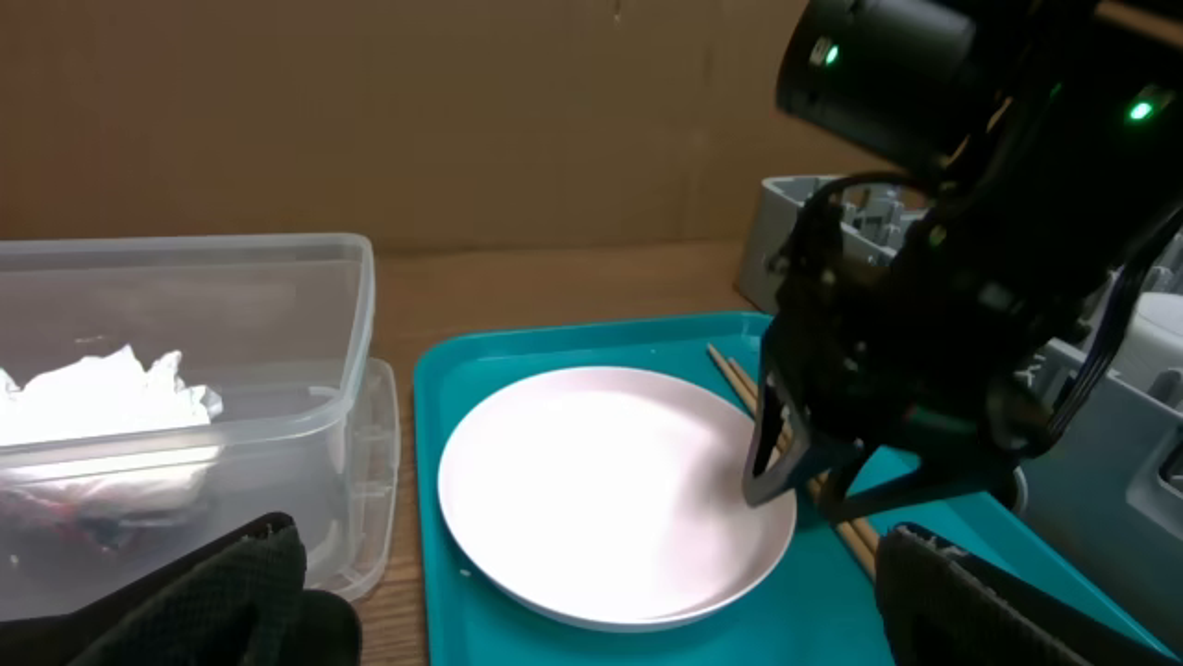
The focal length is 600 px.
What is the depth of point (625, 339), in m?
0.469
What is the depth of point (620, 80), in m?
0.565
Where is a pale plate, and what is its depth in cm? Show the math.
Location: (601, 518)
Endpoints: (440, 500), (795, 500)
Size in the image = 795 - 440 = 355 px
Actual size: about 18.1 cm
Depth = focal length * actual size / size in the image = 600 * 18.1 / 355 = 30.6 cm
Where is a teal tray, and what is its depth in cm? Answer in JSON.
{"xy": [803, 622], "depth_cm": 27.2}
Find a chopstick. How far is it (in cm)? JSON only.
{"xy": [864, 535], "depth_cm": 31.2}
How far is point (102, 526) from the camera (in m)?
0.216
